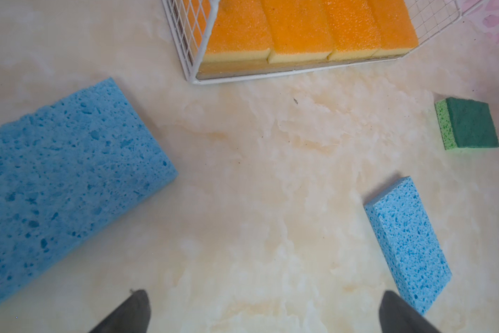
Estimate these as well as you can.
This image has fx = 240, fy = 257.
If this photo were mirrored by mistake, on which side of the orange sponge near (355,31) would the green sponge near (466,123) appear, right or left? Answer in JSON.
Answer:
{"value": "left"}
After trading the spots of the blue sponge near (31,186) and the orange sponge near (355,31), which way would the blue sponge near (31,186) have moved in the picture, right or left? Answer in JSON.
Answer:
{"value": "right"}
If this photo is mirrored horizontally, which side of the blue sponge near (31,186) will the green sponge near (466,123) be on, right or left? Answer in JSON.
Answer:
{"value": "left"}
